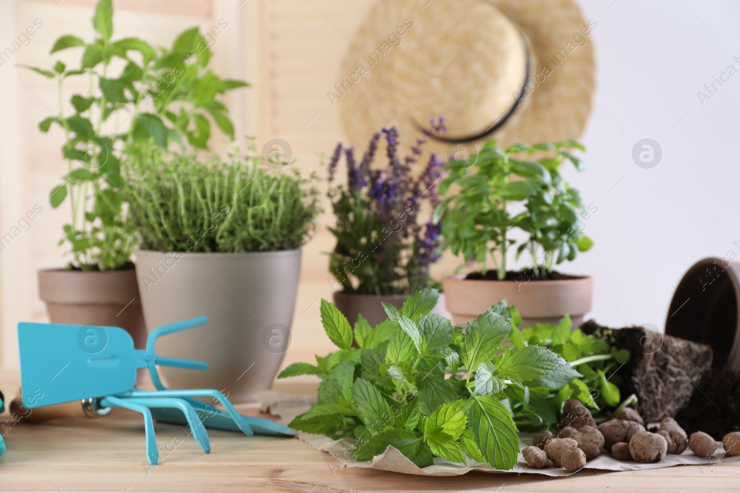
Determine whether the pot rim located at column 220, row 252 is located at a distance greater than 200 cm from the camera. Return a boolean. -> False
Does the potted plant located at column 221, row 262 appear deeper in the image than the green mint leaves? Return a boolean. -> True
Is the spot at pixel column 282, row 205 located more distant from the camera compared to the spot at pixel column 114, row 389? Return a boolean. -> True
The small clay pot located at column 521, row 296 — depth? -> Around 86 cm
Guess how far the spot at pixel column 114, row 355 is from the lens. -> Around 77 cm
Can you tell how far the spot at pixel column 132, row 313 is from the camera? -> Around 99 cm
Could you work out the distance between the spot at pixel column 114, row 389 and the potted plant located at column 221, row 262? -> Around 16 cm
